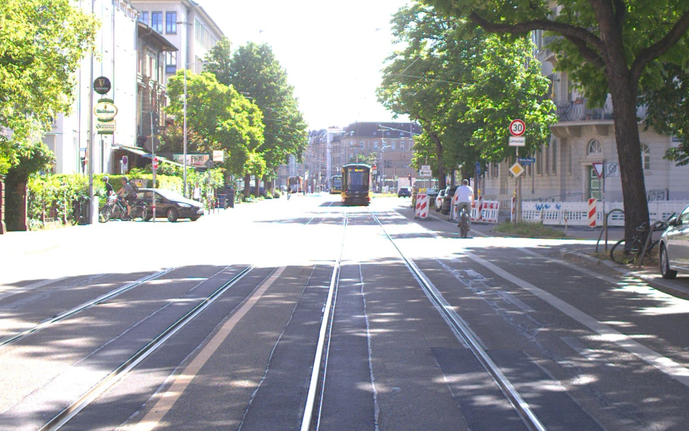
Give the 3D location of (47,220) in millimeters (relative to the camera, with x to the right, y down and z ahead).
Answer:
(-9243, 159, 45118)

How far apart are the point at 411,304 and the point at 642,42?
13793 mm

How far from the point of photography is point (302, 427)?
361 inches

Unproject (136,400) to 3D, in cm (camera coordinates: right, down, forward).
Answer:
(-147, 129, 1021)

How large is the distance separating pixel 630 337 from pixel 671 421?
18.3 ft

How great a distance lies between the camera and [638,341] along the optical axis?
14.8 meters

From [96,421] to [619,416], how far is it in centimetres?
355

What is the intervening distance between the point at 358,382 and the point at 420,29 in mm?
67883

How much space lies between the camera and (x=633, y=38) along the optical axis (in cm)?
3037

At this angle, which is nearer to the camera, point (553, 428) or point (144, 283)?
point (553, 428)

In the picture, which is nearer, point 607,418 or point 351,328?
point 607,418

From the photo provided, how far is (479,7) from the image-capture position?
3210cm

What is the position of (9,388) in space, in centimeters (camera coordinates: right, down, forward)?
(-250, 128, 1082)

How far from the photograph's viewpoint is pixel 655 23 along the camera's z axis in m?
31.4

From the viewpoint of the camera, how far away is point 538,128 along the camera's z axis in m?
50.8

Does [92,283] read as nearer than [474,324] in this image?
No

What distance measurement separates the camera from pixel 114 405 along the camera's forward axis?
10.00 metres

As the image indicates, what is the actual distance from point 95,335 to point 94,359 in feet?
6.71

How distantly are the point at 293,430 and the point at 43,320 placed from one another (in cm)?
764

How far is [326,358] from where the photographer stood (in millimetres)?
12879

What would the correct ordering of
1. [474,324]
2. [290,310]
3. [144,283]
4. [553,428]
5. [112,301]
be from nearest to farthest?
[553,428], [474,324], [290,310], [112,301], [144,283]

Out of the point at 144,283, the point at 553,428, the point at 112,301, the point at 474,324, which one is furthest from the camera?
the point at 144,283

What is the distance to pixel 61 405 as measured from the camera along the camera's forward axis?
9884 millimetres
